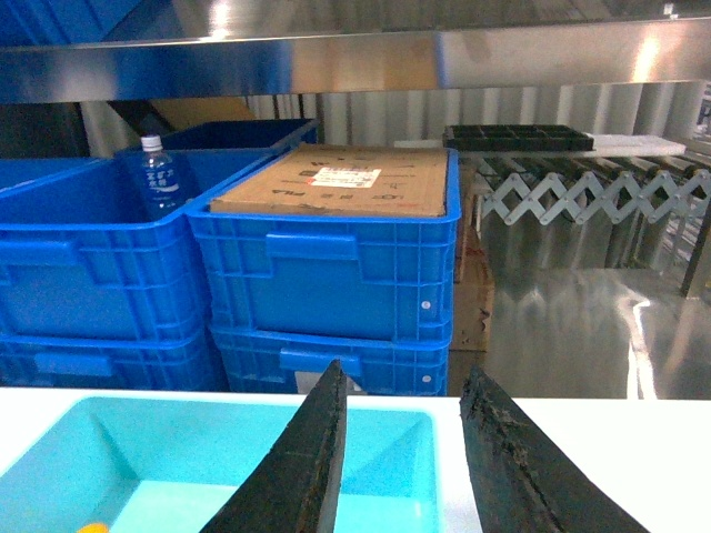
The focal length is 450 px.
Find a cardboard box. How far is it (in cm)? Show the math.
Pixel: (319, 180)
Edge pixels: (250, 178), (445, 183)
Size in the image = √((445 - 250)² + (183 - 178)²) = 195 px
Actual size ≈ 28.6 cm
Depth = focal length × actual size / size in the image = 450 × 28.6 / 195 = 66.0 cm
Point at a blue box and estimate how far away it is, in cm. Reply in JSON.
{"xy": [331, 277], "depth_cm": 52.5}
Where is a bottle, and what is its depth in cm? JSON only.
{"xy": [163, 193], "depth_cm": 80.2}
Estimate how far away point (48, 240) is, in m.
0.504
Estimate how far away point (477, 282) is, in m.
0.906
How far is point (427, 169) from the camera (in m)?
0.710
